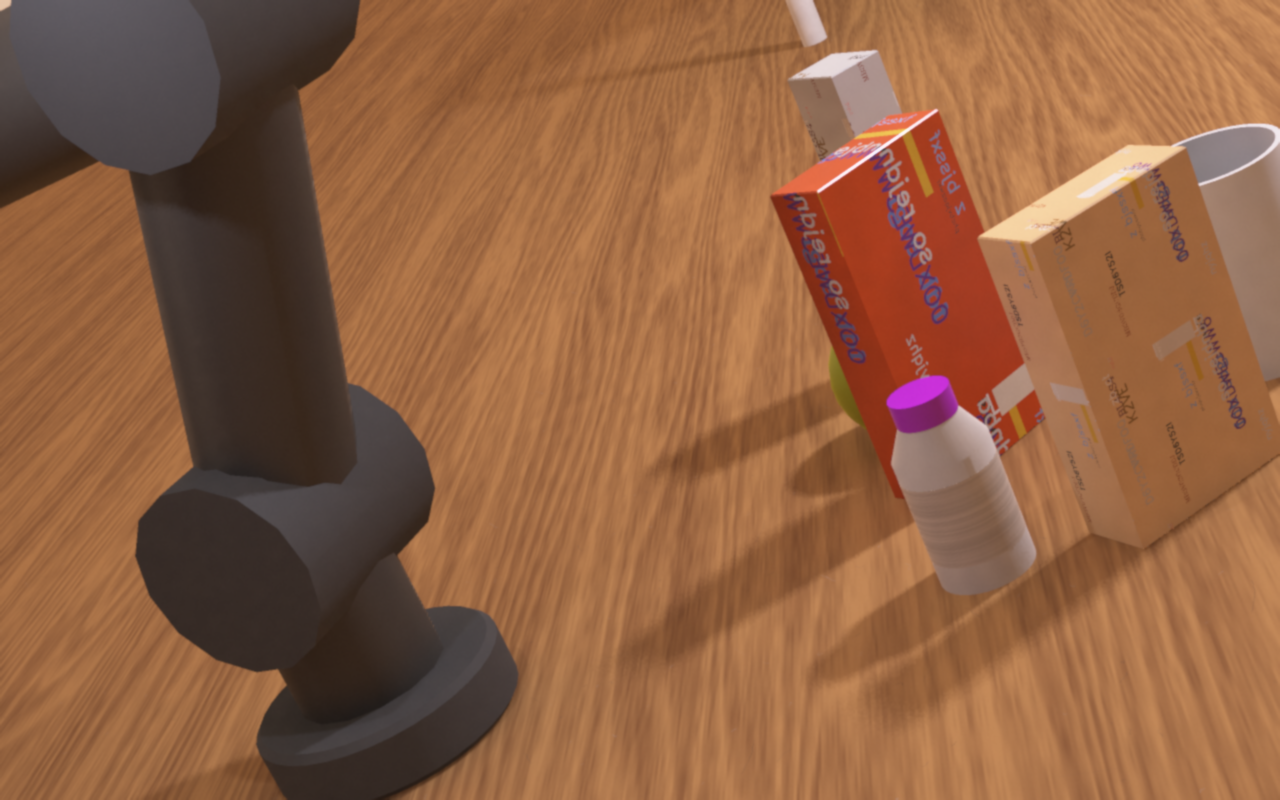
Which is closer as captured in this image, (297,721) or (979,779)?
(979,779)

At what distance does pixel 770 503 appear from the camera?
1091 mm

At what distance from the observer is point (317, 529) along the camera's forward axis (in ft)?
3.025

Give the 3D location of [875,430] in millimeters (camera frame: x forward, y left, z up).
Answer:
(1011, -123, -16)

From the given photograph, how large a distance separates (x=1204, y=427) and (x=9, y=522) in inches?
46.83

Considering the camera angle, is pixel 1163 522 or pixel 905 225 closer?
pixel 1163 522

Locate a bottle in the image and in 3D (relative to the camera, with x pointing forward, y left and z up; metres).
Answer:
[957, 490], at (0.882, -0.144, -0.041)

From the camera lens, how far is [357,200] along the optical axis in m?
2.455

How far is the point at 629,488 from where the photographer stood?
47.20 inches

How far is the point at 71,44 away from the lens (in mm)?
813

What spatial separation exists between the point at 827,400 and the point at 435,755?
0.366m

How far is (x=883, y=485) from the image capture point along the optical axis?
3.449 feet

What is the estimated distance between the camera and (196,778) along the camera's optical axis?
1.076m

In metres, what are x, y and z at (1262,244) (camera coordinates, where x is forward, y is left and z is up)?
(0.950, -0.305, 0.076)

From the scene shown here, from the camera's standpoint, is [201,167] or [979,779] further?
[201,167]

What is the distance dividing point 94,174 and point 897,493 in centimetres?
317.4

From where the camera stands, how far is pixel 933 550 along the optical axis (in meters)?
0.906

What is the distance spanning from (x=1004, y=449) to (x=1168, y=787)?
0.331 m
